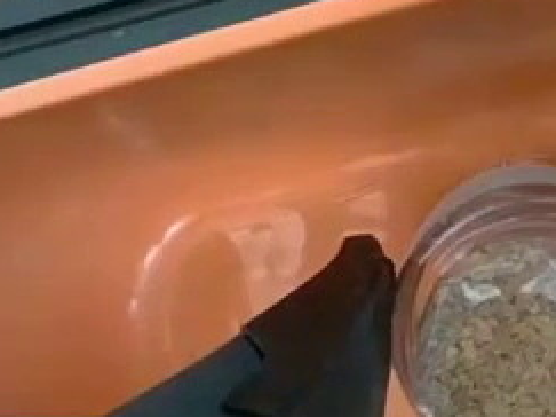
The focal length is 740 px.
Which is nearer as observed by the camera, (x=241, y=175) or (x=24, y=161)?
(x=24, y=161)

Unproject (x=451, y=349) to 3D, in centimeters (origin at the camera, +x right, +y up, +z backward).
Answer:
(2.1, -1.7, -8.9)

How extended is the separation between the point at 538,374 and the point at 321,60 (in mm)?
45

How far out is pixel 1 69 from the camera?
6.33 inches

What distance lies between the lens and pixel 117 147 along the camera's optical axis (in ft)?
0.350

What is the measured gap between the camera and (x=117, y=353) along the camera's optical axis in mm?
168

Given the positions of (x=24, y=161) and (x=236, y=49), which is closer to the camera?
(x=236, y=49)

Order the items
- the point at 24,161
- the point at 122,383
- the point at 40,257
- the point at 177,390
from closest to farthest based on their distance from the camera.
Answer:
the point at 177,390 < the point at 24,161 < the point at 40,257 < the point at 122,383

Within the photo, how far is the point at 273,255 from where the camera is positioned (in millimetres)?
159

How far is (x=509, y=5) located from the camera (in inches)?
2.85

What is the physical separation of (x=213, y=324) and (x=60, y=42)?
0.064 m

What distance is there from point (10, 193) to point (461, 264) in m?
0.066

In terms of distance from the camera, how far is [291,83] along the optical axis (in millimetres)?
89

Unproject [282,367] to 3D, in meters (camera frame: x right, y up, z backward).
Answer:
(0.001, -0.014, -0.070)

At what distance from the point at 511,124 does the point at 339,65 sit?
0.065 metres

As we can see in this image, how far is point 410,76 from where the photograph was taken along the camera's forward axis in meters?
0.098

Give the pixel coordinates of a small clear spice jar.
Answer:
[543, 328]

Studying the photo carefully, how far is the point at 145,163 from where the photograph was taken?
0.123 m
